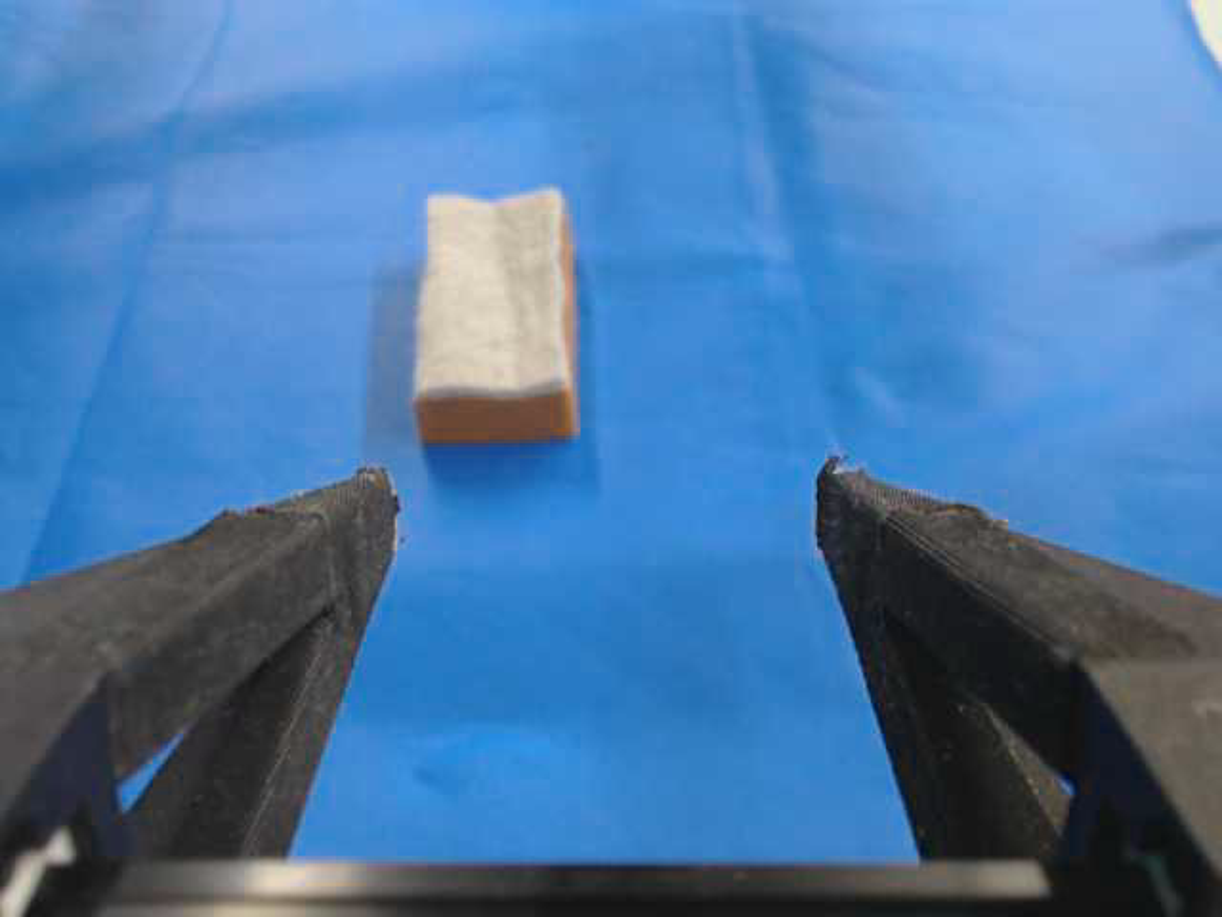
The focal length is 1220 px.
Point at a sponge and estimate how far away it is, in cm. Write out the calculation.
Pixel: (493, 310)
Edge pixels: (416, 318), (573, 314)
Size in the image = √((573 - 416)² + (318 - 314)²) = 157 px
Real size ≈ 5.7 cm
Distance from the camera = focal length × real size / size in the image = 1220 × 5.7 / 157 = 44.3 cm
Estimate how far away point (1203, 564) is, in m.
0.388
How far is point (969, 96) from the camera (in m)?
0.570
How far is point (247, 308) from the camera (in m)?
0.489
